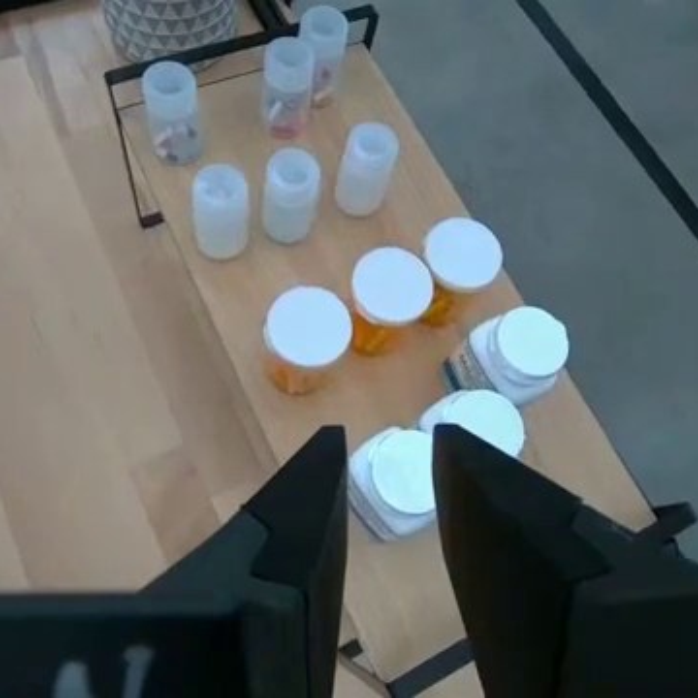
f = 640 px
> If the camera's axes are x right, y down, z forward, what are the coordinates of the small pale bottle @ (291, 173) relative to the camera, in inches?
[-1.0, -4.2, 15.0]
